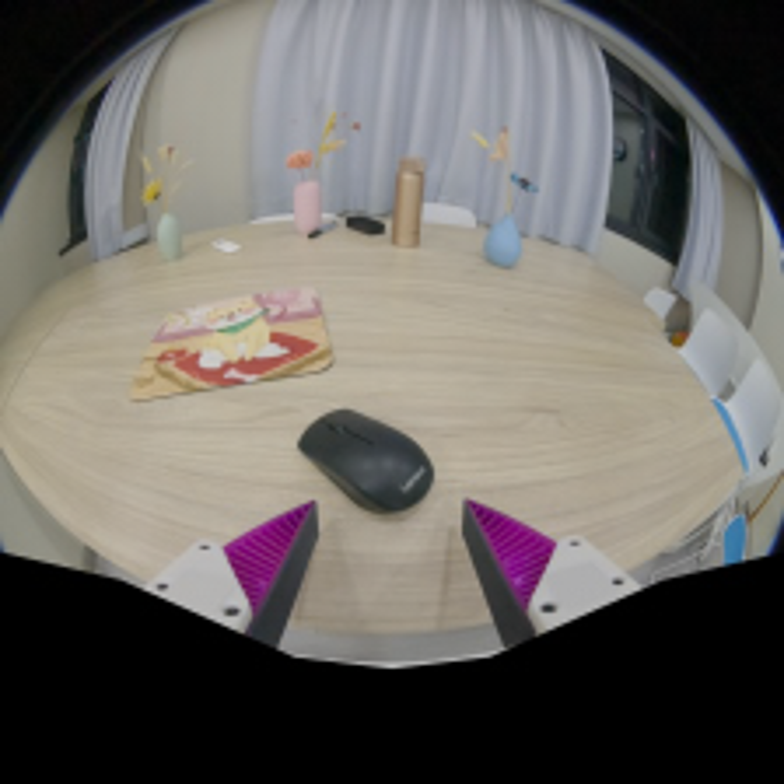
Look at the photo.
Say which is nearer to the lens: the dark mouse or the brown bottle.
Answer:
The dark mouse.
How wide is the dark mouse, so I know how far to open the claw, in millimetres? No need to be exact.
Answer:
Approximately 58 millimetres.
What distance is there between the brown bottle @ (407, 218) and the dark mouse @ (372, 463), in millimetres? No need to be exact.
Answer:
Approximately 586 millimetres.
